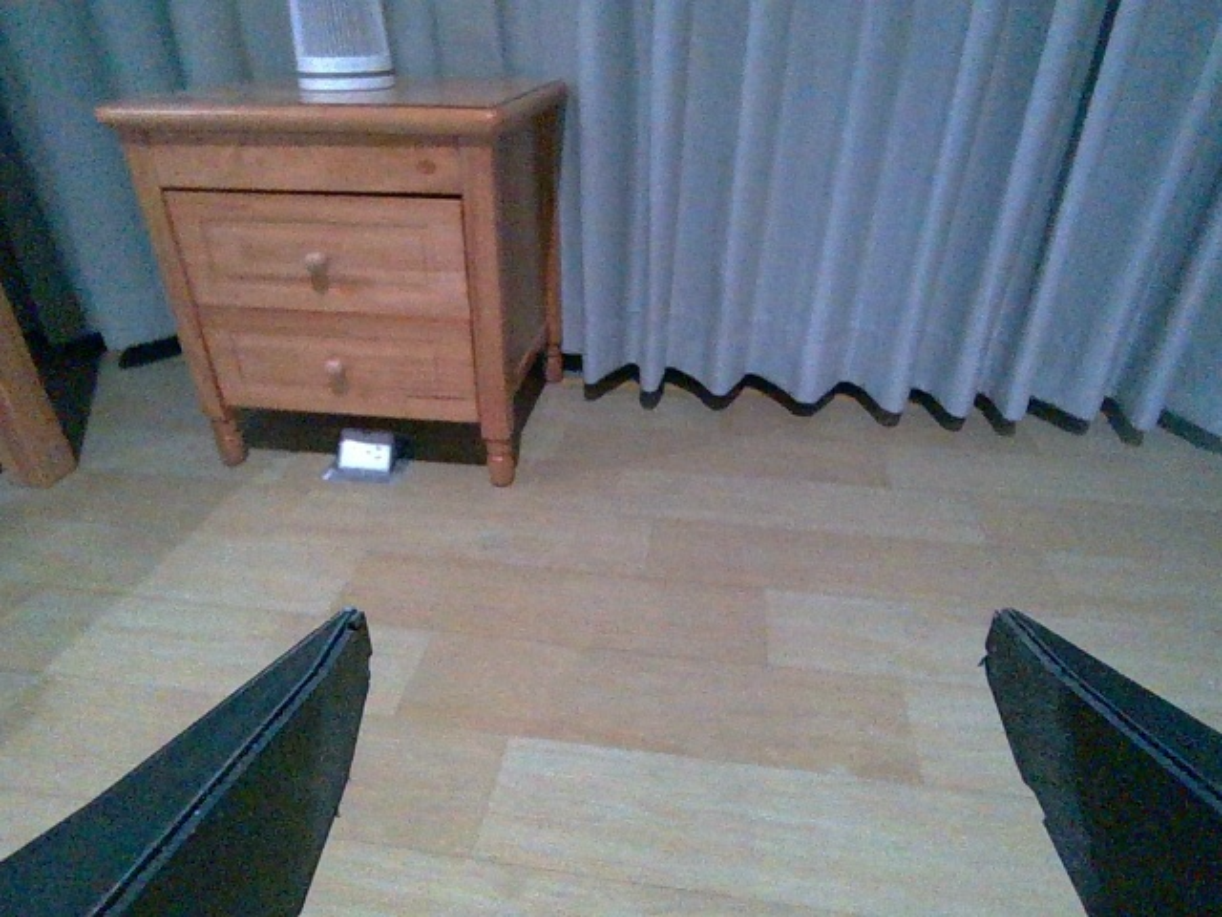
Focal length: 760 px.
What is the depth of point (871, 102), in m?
1.00
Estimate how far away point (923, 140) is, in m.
1.02
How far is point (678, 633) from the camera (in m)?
0.87
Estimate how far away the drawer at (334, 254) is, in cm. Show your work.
True size ≈ 35.2 cm
Edge pixels: (178, 248), (462, 259)
Size in the image = sqrt((462 - 178)^2 + (259 - 248)^2) = 284 px
Distance from the camera = focal length * true size / size in the image = 760 * 35.2 / 284 = 94.2 cm
